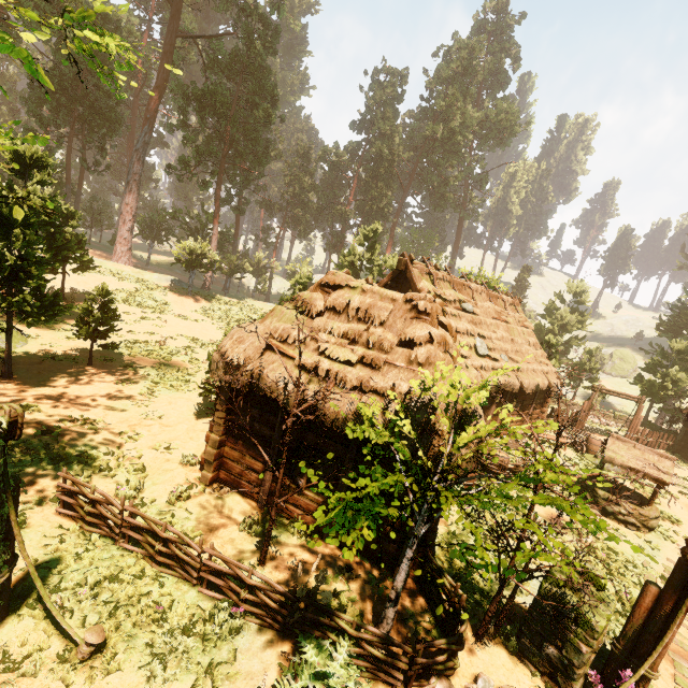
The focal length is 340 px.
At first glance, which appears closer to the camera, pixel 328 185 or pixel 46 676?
pixel 46 676

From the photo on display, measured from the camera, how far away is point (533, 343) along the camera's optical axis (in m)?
21.6

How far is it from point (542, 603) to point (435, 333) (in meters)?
5.72

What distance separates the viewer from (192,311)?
30.9 metres

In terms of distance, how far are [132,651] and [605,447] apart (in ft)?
53.2

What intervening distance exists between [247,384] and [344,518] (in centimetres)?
468

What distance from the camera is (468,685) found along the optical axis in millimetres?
6082

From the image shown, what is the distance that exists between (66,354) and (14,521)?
45.3 ft

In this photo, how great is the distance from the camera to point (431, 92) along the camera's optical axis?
5162 cm

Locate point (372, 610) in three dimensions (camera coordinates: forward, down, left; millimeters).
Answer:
(7051, 5453, -584)

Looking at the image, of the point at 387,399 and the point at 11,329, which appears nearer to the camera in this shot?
the point at 387,399

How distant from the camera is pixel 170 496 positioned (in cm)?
902

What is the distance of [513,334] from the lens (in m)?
20.3

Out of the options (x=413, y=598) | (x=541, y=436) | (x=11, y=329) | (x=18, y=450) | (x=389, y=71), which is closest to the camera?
(x=413, y=598)

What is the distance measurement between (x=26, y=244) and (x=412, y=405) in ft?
43.7

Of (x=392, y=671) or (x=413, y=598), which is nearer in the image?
(x=392, y=671)

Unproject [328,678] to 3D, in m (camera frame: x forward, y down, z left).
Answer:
(5.27, 5.13, 0.24)

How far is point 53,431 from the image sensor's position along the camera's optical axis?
34.2 feet

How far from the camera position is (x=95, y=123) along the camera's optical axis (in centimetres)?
3862

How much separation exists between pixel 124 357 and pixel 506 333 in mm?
20297

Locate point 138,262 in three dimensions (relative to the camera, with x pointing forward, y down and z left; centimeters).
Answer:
(4666, -1101, 2792)

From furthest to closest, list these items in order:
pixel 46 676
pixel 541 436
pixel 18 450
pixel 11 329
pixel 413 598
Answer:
pixel 541 436
pixel 11 329
pixel 18 450
pixel 413 598
pixel 46 676

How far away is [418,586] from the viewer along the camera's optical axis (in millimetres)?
7949
